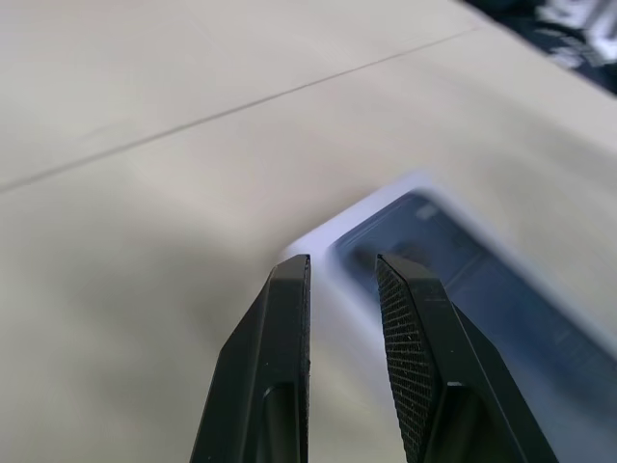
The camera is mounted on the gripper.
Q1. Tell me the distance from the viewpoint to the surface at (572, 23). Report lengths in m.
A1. 0.92 meters

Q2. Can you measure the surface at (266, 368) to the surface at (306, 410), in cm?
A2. 1 centimeter

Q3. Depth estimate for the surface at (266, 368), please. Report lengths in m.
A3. 0.06 meters

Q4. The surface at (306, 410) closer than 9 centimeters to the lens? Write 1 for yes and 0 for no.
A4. 1

